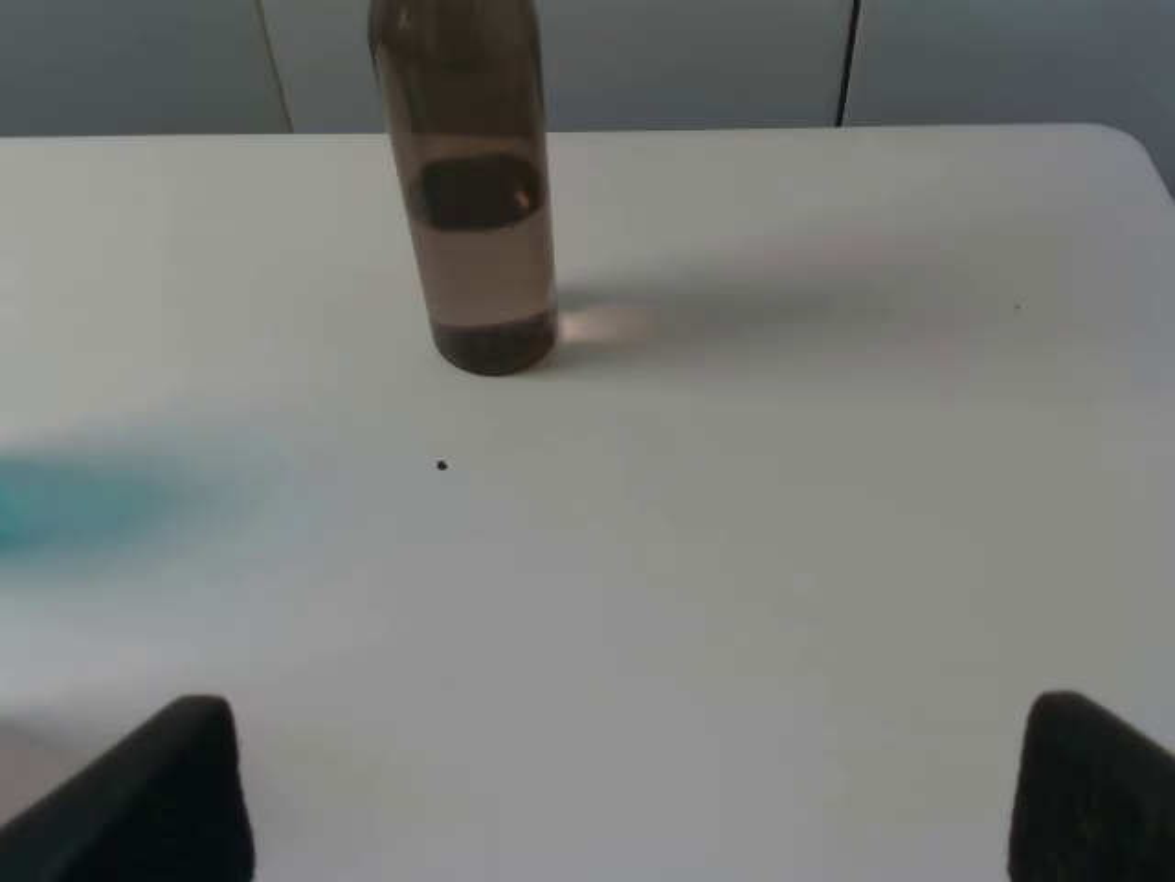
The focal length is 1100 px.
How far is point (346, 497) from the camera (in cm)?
47.4
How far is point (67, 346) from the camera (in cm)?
54.8
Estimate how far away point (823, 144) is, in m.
0.631
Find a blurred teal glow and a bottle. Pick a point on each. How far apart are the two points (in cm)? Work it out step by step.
Blurred teal glow: at (111, 502), depth ≈ 48.0 cm
Bottle: at (481, 204), depth ≈ 45.5 cm
Gap in the image plane ≈ 20.3 cm
Depth gap = 48.0 − 45.5 = 2.5 cm
Straight-line distance = √(gap in the image plane² + depth gap²) = √(20.3² + 2.5²) = 20.5 cm
